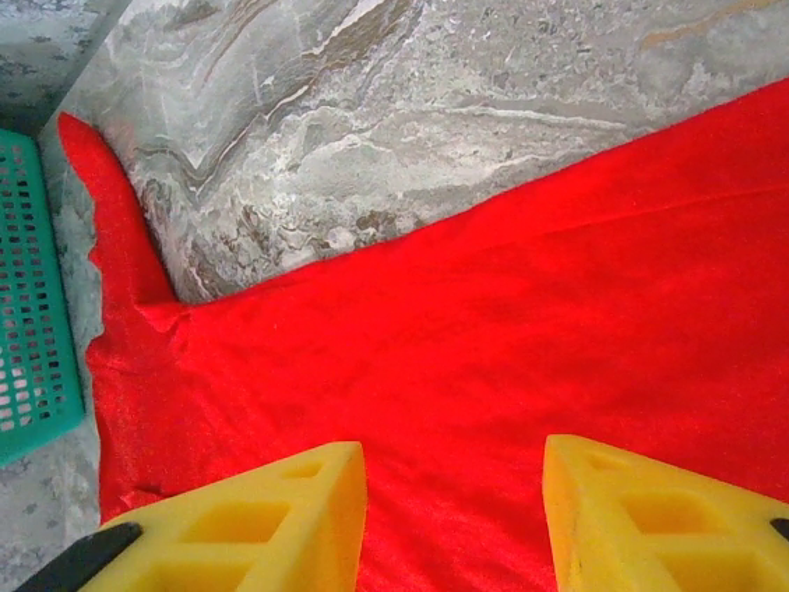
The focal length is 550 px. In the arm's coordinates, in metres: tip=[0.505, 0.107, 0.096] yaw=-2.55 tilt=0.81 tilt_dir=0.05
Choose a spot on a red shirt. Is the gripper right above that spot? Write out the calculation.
Red shirt: pixel (559, 299)
Spot straight below the gripper: (636, 371)
Offset right in the picture ≈ -0.022 m
Offset up in the picture ≈ 0.019 m
Picture right, in the arm's axes = (cos(yaw), sin(yaw)) = (cos(-2.55), sin(-2.55)) = (-0.830, -0.558)
Picture up, in the arm's axes = (-sin(yaw), cos(yaw)) = (0.558, -0.830)
Move = offset right · picture right + offset up · picture up = -0.022 · (-0.830, -0.558) + 0.019 · (0.558, -0.830) = (0.029, -0.003) m
New position = tip + move = (0.505, 0.107) + (0.029, -0.003) = (0.534, 0.104) m
Length of the move = √(0.029² + (-0.003)²) = 0.029 m
Lined up (within 0.02 m)? 0.029 ≥ 0.02, so no
